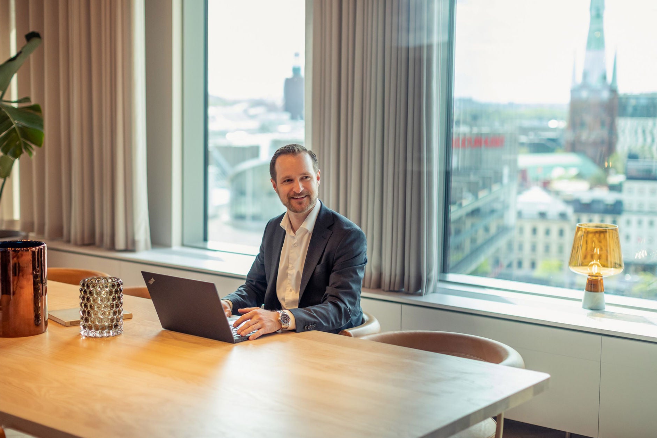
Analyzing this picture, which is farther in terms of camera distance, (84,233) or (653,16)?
(84,233)

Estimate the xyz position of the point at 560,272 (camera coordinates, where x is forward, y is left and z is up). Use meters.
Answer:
(3.32, -1.18, -0.27)

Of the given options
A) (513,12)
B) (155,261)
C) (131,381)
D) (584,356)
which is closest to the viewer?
(131,381)

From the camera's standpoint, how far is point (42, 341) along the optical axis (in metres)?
1.85

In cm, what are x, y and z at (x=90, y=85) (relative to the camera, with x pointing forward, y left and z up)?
(451, 165, 92)

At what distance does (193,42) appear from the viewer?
4478 mm

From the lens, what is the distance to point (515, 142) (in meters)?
3.38

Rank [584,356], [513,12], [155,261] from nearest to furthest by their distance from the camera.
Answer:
[584,356] → [513,12] → [155,261]

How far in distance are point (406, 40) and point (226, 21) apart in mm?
1753

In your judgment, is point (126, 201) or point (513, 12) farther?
point (126, 201)

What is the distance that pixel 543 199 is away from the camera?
3341 millimetres

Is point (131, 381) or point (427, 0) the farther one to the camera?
point (427, 0)

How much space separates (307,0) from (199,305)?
2409mm

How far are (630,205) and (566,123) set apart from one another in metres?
0.50

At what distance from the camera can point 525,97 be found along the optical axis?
3.35 meters

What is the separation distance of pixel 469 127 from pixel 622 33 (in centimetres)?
86

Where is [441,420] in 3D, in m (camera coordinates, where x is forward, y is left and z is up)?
(1.27, -0.22, -0.39)

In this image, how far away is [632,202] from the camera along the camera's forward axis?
3127 mm

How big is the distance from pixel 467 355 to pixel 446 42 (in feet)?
6.25

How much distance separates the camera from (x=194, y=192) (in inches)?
182

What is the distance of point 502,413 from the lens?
1.76 m

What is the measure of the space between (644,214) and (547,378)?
6.21 feet

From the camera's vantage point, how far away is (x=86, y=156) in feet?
14.8
